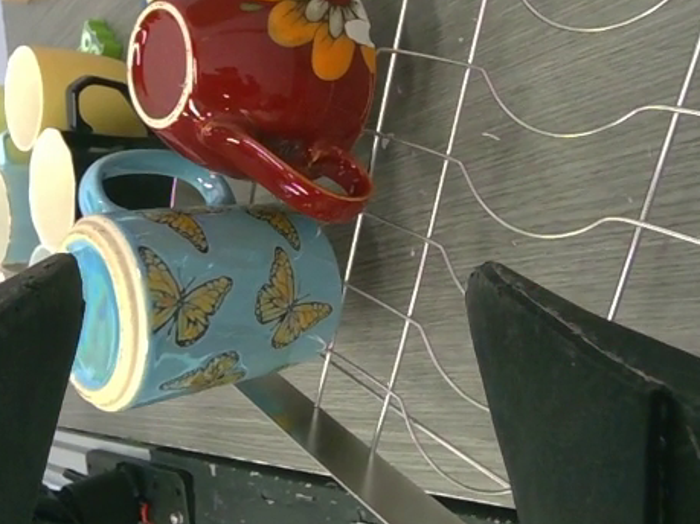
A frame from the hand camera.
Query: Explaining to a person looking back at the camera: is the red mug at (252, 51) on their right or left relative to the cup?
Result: left
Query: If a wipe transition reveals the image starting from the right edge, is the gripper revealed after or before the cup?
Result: before
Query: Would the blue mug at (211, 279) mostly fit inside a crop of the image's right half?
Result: no
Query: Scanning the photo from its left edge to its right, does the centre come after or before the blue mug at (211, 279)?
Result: after
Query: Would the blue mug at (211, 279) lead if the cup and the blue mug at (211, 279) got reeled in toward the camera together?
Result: yes
